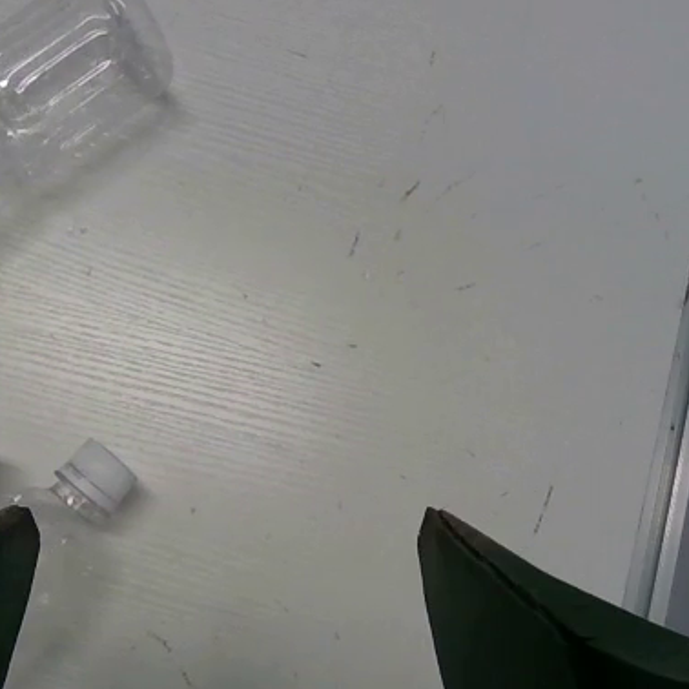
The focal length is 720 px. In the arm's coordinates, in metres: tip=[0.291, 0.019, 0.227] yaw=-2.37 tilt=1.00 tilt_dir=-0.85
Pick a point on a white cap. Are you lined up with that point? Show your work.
White cap: at (93, 469)
Going straight down, the gripper lands at: (211, 525)
Error right in the image ~ -0.054 m
Error up in the image ~ 0.025 m
Image right, in the arm's axes = (cos(yaw), sin(yaw)) = (cos(-2.37), sin(-2.37)) = (-0.717, -0.697)
Image up, in the arm's axes = (-sin(yaw), cos(yaw)) = (0.697, -0.717)
Move = error right * image right + error up * image up = -0.054 * (-0.717, -0.697) + 0.025 * (0.697, -0.717) = (0.056, 0.020) m
Target = tip + move = (0.291, 0.019) + (0.056, 0.020) = (0.347, 0.039) m
Distance to move = sqrt(0.056**2 + 0.020**2) = 0.059 m
Lined up (within 0.02 m)? 0.059 >= 0.02, so no
